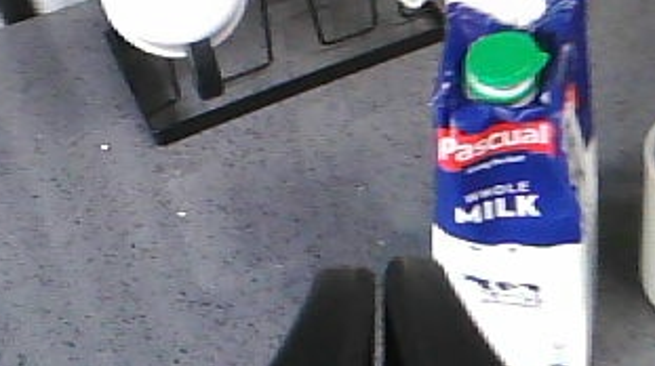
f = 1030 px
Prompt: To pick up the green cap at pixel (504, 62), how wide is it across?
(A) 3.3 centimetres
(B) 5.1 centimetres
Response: A

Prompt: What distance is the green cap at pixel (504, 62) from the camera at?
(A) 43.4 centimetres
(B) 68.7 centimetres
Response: A

